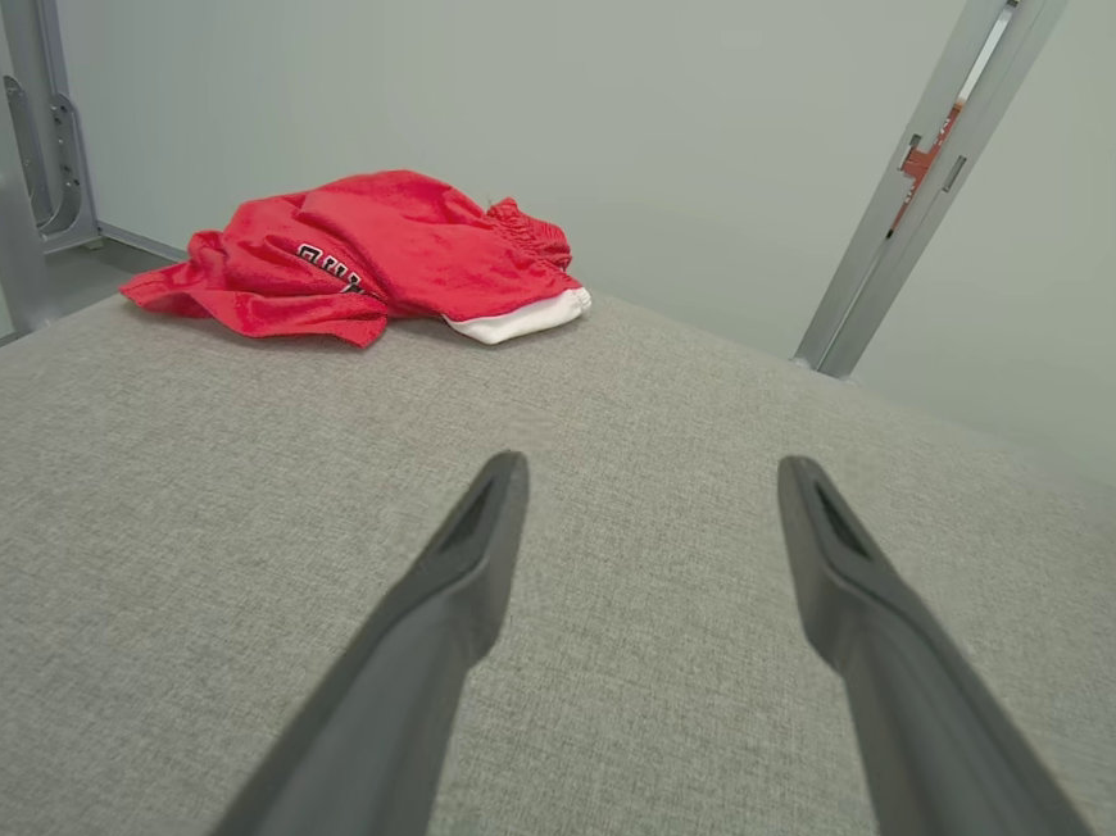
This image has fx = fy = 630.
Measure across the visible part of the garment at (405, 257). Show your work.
Physical size ~ 23.4 cm
Opposite edges: (184, 262), (570, 254)
Size in pixels = sqrt((570 - 184)**2 + (262 - 254)**2) = 386 px
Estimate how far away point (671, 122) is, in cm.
64.4
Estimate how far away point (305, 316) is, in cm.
29.6
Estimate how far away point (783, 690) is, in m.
0.209
